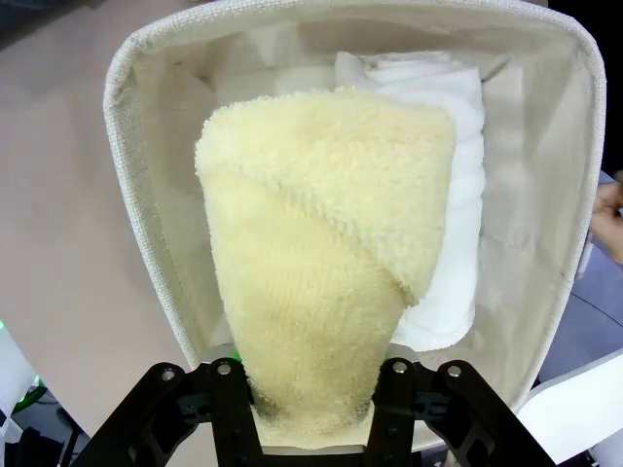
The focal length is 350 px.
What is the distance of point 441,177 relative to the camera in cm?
8.5

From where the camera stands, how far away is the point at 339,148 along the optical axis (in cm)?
7.9

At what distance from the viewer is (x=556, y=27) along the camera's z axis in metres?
0.11

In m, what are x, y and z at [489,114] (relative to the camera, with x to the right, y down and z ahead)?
(0.125, -0.090, 0.220)

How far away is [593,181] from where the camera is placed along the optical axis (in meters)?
0.15

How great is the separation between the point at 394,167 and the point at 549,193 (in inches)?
6.72

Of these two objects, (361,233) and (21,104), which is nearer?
(361,233)

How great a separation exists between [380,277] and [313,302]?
1.8 cm

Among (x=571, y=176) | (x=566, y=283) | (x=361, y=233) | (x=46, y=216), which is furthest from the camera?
(x=46, y=216)

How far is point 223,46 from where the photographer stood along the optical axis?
16.9cm

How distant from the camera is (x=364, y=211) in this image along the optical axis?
82 millimetres

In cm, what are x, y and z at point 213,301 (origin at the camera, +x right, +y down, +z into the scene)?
(-5.2, 3.2, 18.2)

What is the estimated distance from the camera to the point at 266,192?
0.08 meters

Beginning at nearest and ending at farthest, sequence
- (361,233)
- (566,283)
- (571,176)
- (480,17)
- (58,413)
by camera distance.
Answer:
(361,233), (480,17), (571,176), (566,283), (58,413)

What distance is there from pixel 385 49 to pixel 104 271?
277mm

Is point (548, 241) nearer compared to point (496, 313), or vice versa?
point (548, 241)

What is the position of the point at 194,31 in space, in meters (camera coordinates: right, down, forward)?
(-0.044, -0.078, 0.111)

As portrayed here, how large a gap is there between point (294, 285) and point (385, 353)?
41mm

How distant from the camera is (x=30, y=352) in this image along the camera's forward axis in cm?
31.9

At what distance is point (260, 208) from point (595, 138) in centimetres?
17.4

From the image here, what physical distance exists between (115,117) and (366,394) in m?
0.13

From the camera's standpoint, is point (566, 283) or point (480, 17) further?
point (566, 283)

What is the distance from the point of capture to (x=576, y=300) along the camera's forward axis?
1371mm
